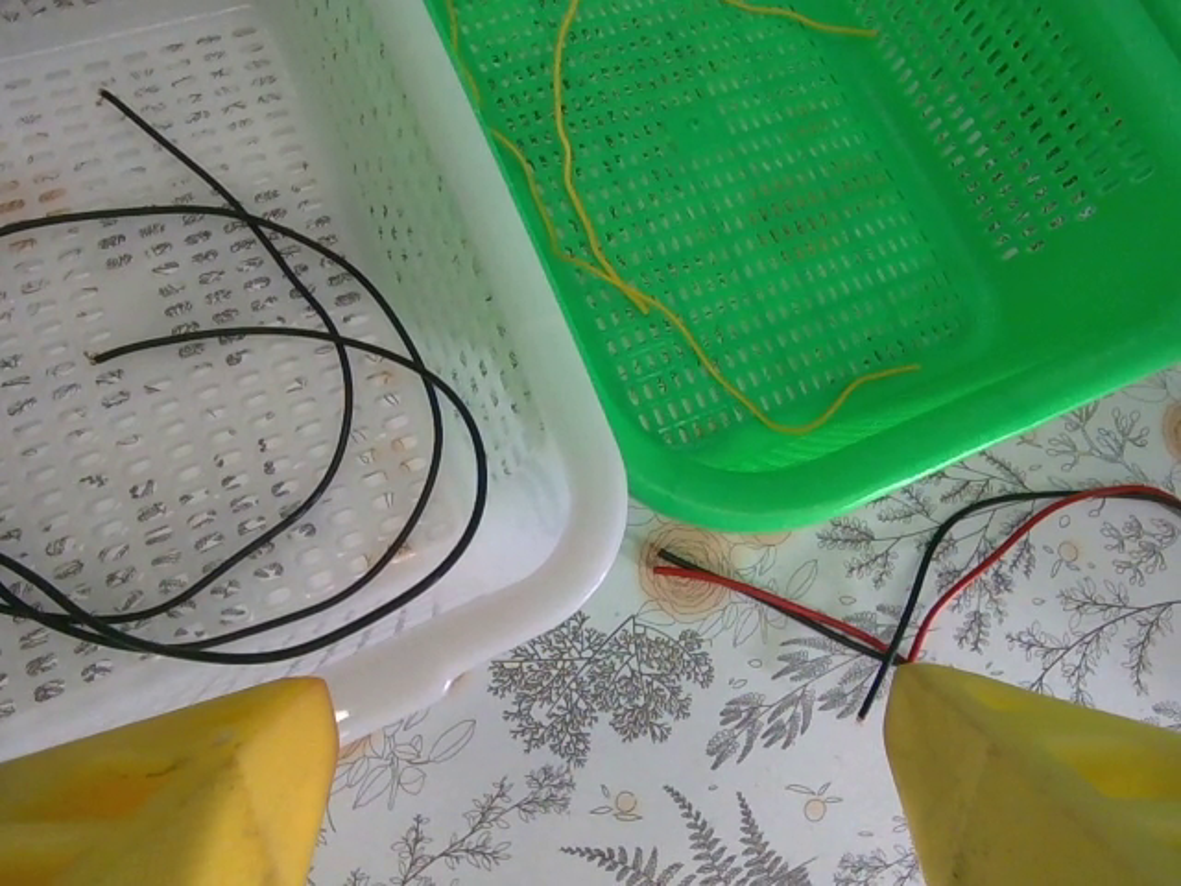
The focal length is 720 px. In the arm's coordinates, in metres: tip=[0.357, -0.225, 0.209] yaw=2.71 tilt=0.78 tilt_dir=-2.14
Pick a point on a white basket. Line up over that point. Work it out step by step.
White basket: at (554, 425)
Going straight down, the gripper lands at: (538, 689)
Offset right in the image ≈ -0.002 m
Offset up in the image ≈ 0.069 m
Image right, in the arm's axes = (cos(yaw), sin(yaw)) = (cos(2.71), sin(2.71)) = (-0.908, 0.418)
Image up, in the arm's axes = (-sin(yaw), cos(yaw)) = (-0.418, -0.908)
Move = offset right × image right + offset up × image up = -0.002 × (-0.908, 0.418) + 0.069 × (-0.418, -0.908) = (-0.027, -0.063) m
Target = tip + move = (0.357, -0.225) + (-0.027, -0.063) = (0.330, -0.288) m
Distance to move = √((-0.027)² + (-0.063)²) = 0.069 m
Lined up before moving (within 0.02 m)? 0.069 ≥ 0.02, so no
